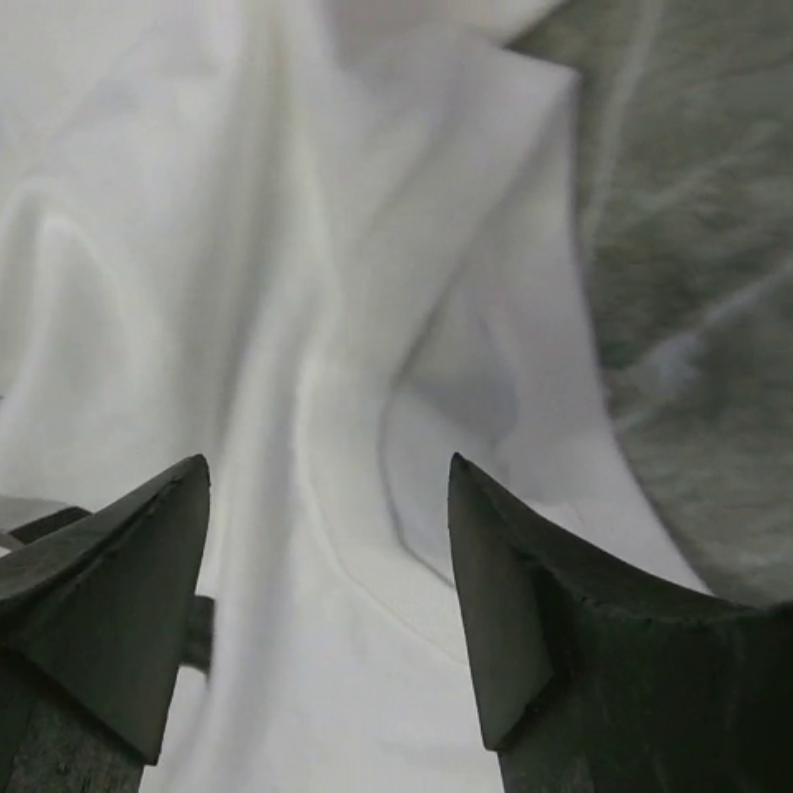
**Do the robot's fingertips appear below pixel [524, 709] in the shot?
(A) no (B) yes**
(A)

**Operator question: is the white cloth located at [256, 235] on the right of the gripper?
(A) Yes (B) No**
(B)

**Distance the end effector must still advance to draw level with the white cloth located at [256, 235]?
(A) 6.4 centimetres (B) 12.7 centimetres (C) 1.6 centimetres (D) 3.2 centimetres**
(A)

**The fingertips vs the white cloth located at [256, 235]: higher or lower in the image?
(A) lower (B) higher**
(A)

